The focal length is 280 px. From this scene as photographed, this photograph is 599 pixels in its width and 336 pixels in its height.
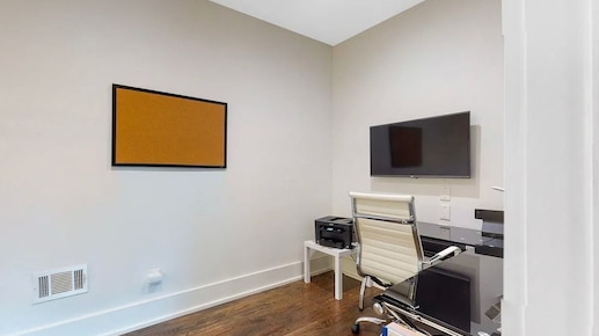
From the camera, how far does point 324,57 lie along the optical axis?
341cm

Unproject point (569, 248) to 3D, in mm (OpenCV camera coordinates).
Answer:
(259, 78, 288)

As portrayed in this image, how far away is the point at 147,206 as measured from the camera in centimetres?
213

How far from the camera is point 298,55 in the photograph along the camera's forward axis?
10.3 feet

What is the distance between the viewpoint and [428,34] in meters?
2.64

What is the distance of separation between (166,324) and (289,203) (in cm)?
155

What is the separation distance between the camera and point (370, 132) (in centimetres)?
303

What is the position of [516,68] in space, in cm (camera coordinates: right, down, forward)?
(23, -11, 32)

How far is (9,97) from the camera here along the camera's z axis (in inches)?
63.8

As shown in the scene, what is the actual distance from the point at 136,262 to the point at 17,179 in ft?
3.07

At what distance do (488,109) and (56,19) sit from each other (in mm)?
3170

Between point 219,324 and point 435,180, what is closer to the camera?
point 219,324

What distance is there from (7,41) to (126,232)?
1.42 m

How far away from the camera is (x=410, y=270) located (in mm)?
1835

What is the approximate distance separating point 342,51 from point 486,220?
7.56 feet

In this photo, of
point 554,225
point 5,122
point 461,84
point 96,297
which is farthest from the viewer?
point 461,84

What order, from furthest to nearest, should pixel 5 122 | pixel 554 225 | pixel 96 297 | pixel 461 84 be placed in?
pixel 461 84 > pixel 96 297 > pixel 5 122 > pixel 554 225

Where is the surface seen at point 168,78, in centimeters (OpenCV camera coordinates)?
(-108, -73, 224)

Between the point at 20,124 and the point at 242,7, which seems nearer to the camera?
the point at 20,124

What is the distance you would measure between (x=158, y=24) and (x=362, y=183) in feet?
7.99

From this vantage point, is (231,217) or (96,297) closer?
(96,297)

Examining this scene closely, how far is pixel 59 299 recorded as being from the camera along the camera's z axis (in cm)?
175

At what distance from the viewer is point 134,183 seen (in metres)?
2.08
